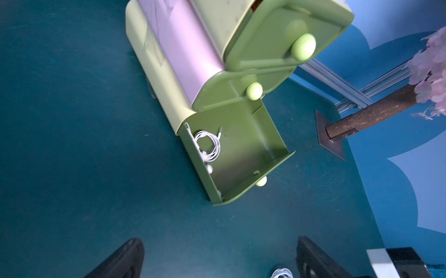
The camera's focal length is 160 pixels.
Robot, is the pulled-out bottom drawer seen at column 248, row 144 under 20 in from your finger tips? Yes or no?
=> yes
